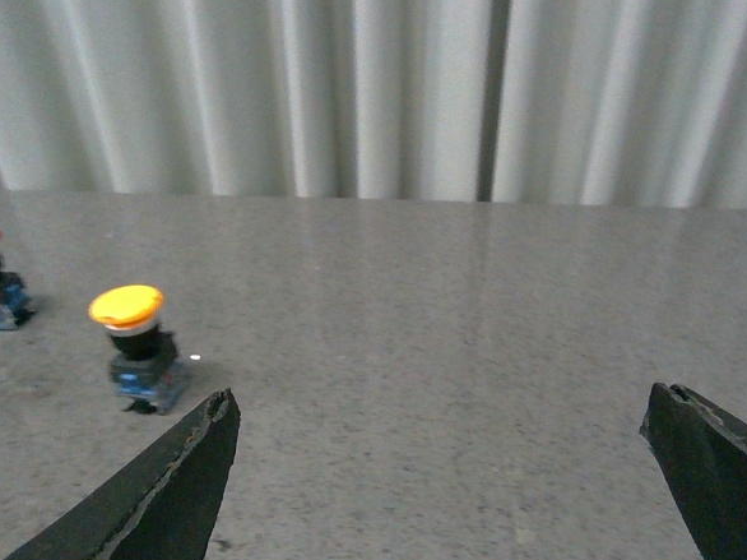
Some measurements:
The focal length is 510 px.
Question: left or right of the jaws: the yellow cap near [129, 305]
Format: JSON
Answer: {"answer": "left"}

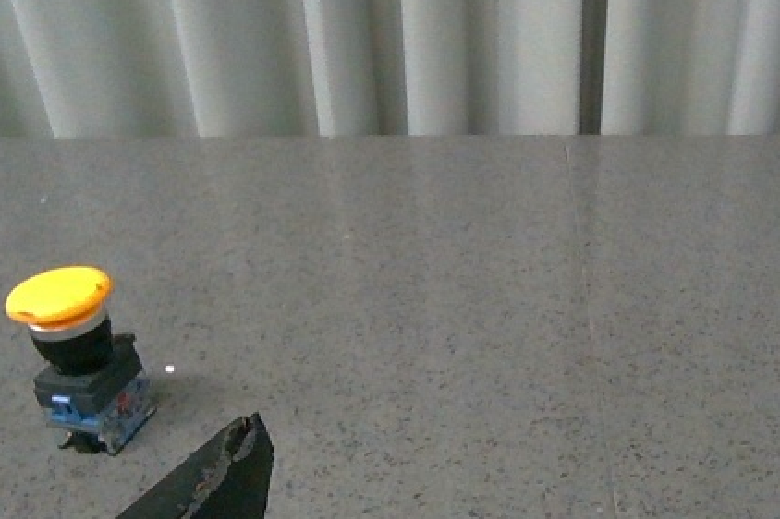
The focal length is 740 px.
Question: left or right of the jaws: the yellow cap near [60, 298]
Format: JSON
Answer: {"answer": "left"}

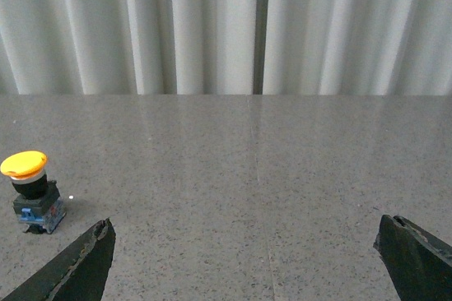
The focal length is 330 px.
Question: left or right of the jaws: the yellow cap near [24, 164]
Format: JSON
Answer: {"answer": "left"}

